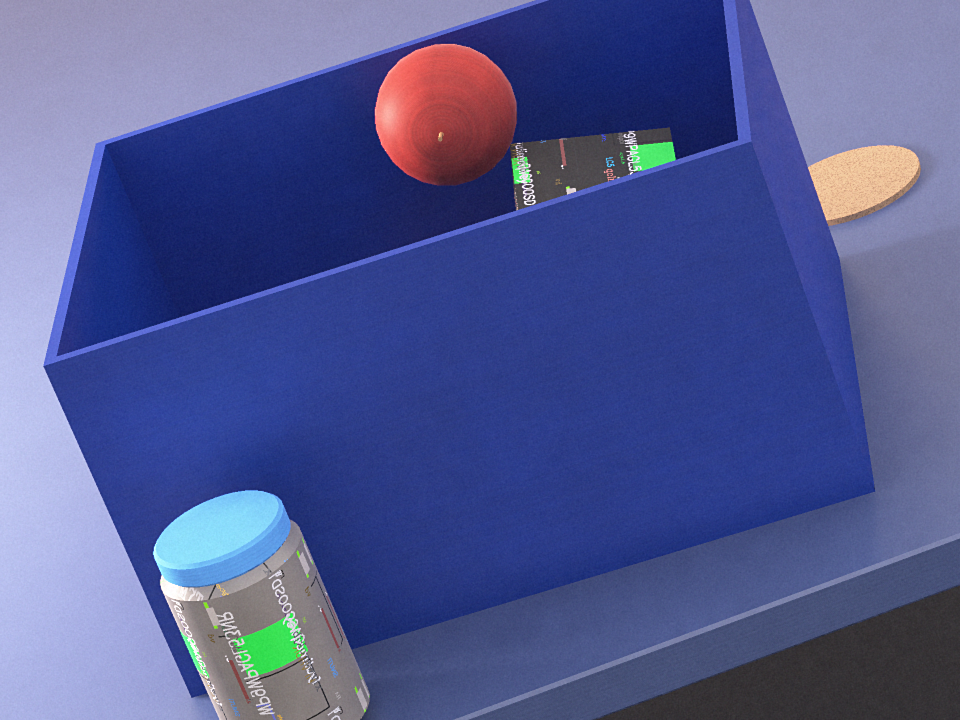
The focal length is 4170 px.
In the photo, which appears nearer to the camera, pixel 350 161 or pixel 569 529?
pixel 569 529

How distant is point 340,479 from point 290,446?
3.4 cm

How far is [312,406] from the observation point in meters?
2.255

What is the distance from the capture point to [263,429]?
226.1 cm

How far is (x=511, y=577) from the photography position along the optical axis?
230.0 centimetres

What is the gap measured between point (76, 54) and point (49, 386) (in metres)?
0.622

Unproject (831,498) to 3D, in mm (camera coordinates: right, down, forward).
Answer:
(192, 76, 2276)

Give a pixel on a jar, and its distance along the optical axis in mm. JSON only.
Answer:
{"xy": [257, 613], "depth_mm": 2187}

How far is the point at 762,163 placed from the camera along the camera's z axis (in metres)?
2.207

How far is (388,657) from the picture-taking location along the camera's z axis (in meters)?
2.300

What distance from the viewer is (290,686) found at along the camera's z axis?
7.241ft

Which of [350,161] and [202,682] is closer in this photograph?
[202,682]

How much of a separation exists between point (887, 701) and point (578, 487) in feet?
3.900

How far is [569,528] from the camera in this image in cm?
228.6

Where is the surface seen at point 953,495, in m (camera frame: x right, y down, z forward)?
(0.254, 0.073, 2.240)

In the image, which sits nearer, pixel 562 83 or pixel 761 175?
pixel 761 175

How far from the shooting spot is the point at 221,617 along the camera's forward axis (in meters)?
2.187

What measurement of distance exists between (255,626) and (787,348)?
321 millimetres
